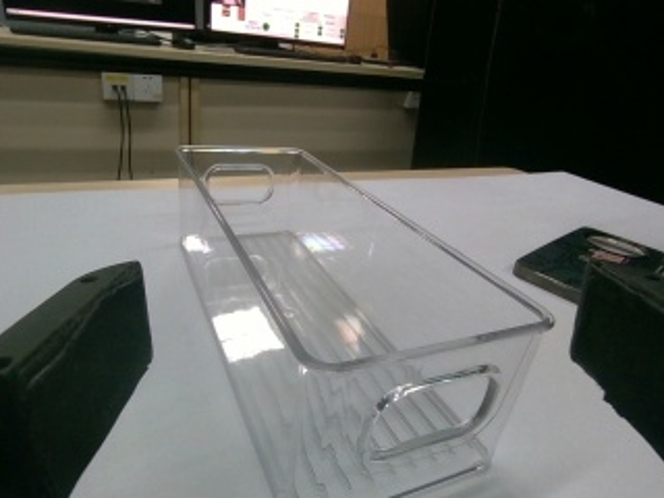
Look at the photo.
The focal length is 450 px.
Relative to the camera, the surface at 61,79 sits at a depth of 1239 mm.
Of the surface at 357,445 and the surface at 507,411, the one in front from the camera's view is the surface at 357,445.
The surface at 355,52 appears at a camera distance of 2295 mm.
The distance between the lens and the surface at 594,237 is 439 mm.
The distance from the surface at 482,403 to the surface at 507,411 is 13 mm.
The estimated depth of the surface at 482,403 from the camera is 168 mm.
